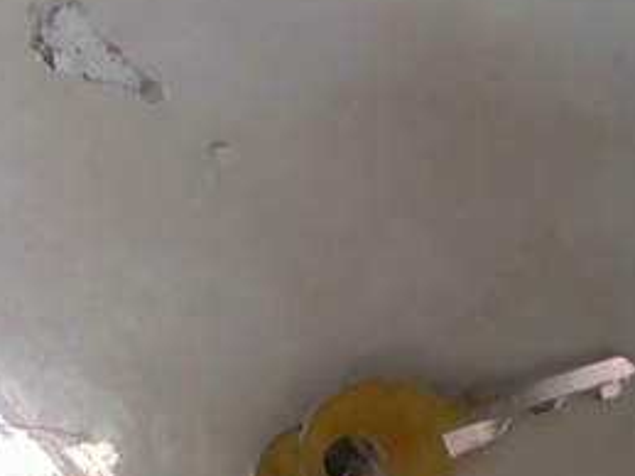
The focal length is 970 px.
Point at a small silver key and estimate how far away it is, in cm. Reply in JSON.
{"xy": [601, 381], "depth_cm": 8.6}
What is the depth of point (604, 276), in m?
0.08
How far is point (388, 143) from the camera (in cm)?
8.2
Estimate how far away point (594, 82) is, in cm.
8.0
